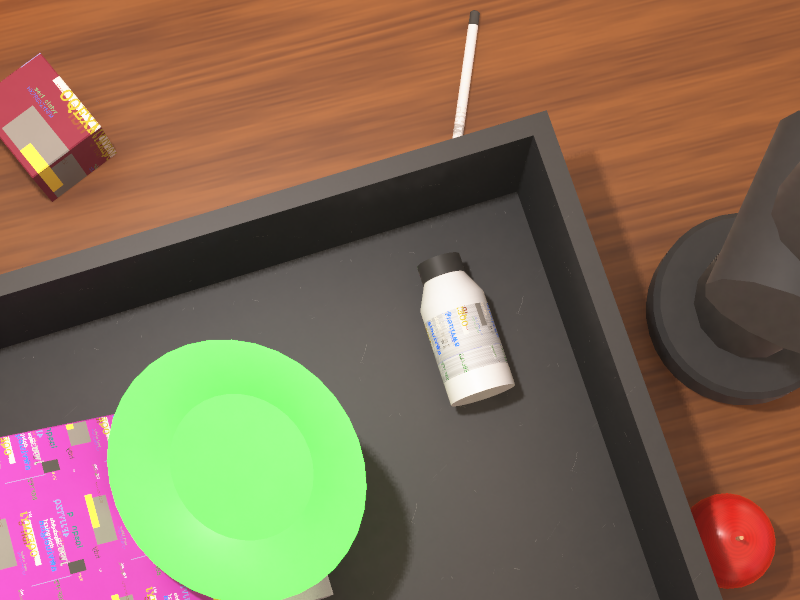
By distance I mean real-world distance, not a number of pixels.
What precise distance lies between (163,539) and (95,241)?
0.757 ft

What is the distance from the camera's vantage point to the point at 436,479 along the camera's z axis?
91.7 centimetres

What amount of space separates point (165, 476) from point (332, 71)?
32.2cm

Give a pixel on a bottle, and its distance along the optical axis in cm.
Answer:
(462, 332), 89.4 cm

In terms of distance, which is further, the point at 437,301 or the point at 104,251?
the point at 437,301

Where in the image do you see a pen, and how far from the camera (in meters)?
(466, 74), 0.975 meters

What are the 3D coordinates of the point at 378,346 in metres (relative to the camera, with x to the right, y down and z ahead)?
(-0.015, 0.032, 0.937)

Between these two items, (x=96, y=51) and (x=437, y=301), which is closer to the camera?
(x=437, y=301)

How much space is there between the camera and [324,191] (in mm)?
838

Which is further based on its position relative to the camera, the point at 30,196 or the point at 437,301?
the point at 30,196

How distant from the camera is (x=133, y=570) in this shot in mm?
830

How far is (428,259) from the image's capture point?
914 millimetres

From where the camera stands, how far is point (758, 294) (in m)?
0.723

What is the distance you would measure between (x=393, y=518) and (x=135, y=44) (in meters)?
0.383

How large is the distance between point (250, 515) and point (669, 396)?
0.299 m

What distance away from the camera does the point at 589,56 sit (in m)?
0.987

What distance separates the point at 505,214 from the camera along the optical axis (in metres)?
0.957

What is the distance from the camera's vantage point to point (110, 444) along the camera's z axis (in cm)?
82.8

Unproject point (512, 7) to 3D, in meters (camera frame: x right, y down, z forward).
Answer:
(0.081, -0.211, 0.994)
